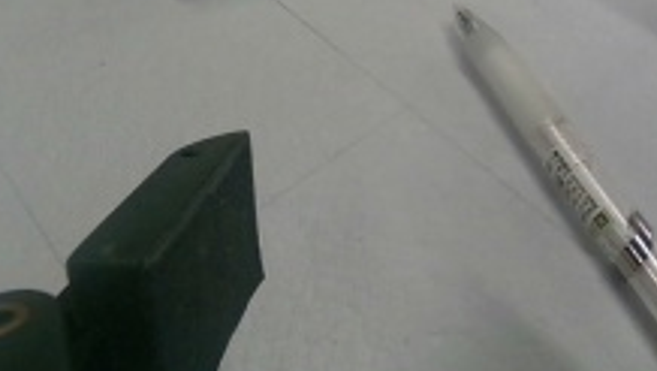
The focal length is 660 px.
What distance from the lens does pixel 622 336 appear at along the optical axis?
0.452ft

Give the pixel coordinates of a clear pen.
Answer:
(625, 230)

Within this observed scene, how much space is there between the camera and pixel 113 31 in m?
0.21

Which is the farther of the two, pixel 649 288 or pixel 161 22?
pixel 161 22

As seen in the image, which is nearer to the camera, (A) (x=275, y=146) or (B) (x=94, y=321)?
(B) (x=94, y=321)

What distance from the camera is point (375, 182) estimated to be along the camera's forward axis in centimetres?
16.8

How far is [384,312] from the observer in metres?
0.15

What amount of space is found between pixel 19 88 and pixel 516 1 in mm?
153

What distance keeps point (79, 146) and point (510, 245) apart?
11.8 centimetres

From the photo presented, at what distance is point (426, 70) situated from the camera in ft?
0.62

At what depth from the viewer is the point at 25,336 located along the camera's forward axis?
0.217 feet

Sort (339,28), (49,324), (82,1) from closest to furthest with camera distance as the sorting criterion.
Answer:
(49,324) → (339,28) → (82,1)

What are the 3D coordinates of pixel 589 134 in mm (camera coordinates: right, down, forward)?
(71, -14, 169)

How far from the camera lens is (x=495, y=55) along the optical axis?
0.18 metres

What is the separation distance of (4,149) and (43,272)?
1.73 inches

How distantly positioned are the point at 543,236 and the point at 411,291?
35mm

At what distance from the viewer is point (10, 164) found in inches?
7.31

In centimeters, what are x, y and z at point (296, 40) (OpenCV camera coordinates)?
(-0.9, -4.5, 20.2)
